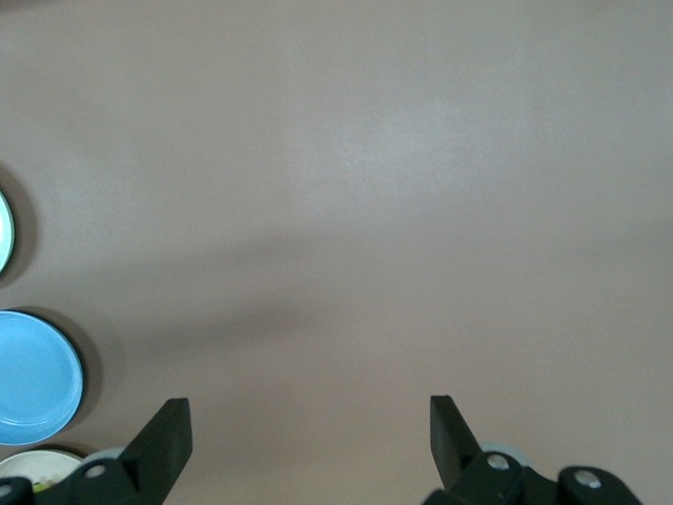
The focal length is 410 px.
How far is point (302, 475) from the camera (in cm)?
61.9
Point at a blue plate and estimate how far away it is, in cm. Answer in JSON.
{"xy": [40, 368], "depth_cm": 57.7}
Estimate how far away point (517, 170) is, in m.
0.556
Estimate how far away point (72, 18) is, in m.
0.523
